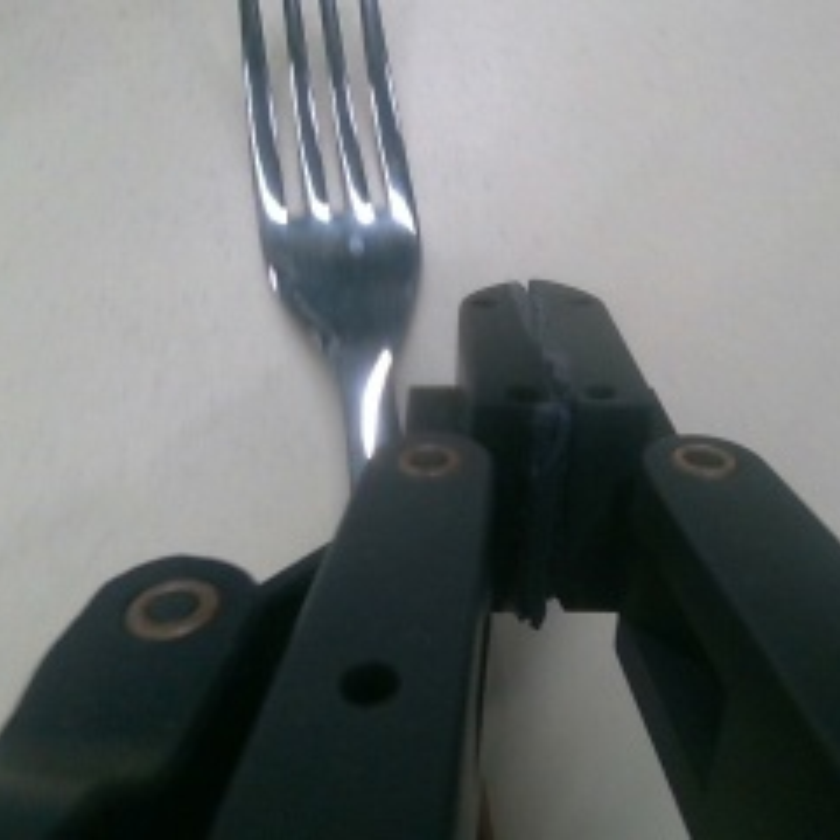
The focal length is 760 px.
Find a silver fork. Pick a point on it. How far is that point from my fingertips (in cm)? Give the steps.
Where the fingertips would meet: at (506, 387), depth: about 10.8 cm
Silver fork: at (341, 253), depth: about 11.8 cm
Ahead = object depth - fingertip depth = 11.8 - 10.8 = 1.0 cm
Right of the fingertips: about -2.5 cm
Down from the fingertips: about -2.1 cm
Distance = sqrt(ahead^2 + right^2 + down^2) = sqrt(1.0^2 + (-2.5)^2 + (-2.1)^2) = 3.4 cm
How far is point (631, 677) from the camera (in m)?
0.087
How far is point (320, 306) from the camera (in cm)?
11.6
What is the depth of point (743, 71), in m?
0.136
